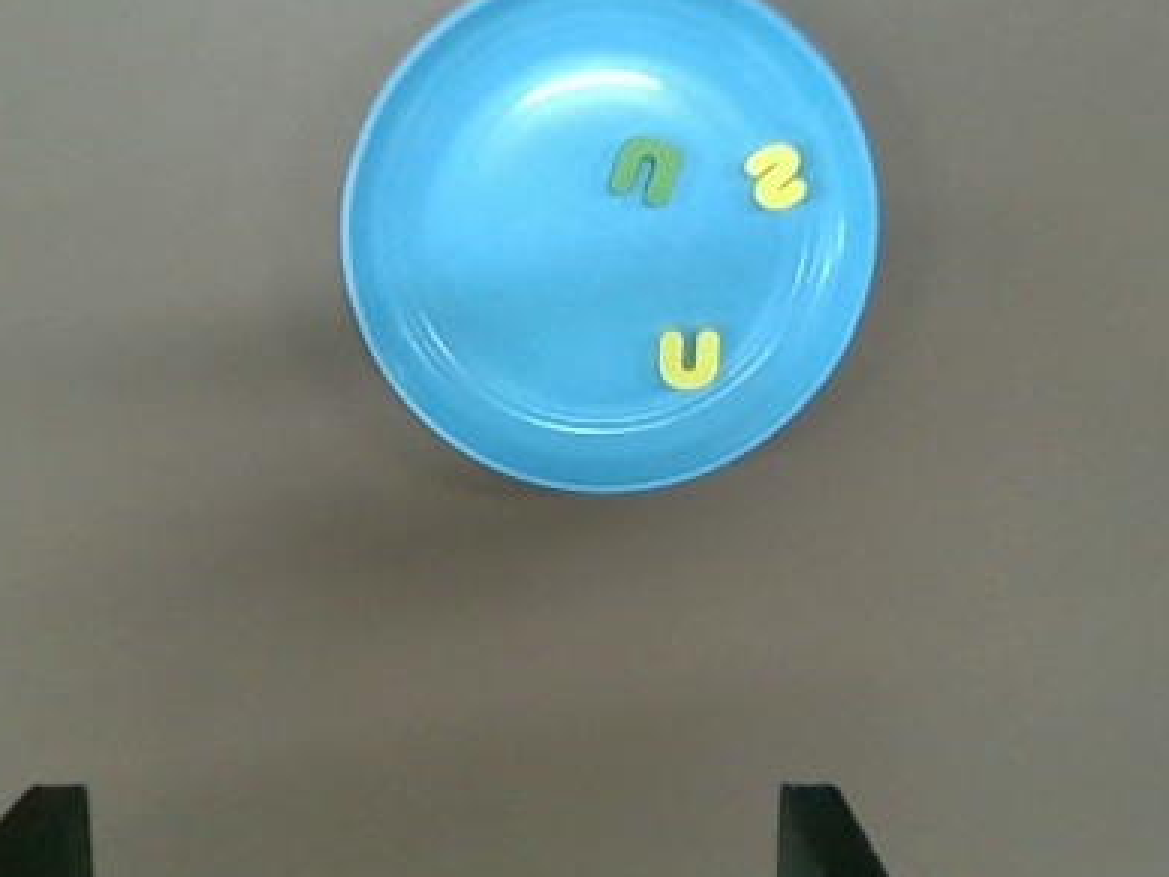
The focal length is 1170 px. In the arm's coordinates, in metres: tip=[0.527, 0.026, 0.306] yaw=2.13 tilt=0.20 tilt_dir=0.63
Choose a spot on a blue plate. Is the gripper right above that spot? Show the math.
Blue plate: at (477, 311)
Where the gripper would land: (473, 313)
Offset right in the image ≈ 0.001 m
Offset up in the image ≈ 0.000 m
Image right, in the arm's axes = (cos(yaw), sin(yaw)) = (cos(2.13), sin(2.13)) = (-0.531, 0.848)
Image up, in the arm's axes = (-sin(yaw), cos(yaw)) = (-0.848, -0.531)
Move = offset right · image right + offset up · image up = 0.001 · (-0.531, 0.848) + 0.000 · (-0.848, -0.531) = (-0.001, 0.001) m
Goal = tip + move = (0.527, 0.026) + (-0.001, 0.001) = (0.526, 0.027) m
Length of the move = √((-0.001)² + 0.001²) = 0.001 m
Lined up (within 0.02 m)? 0.001 < 0.02, so yes
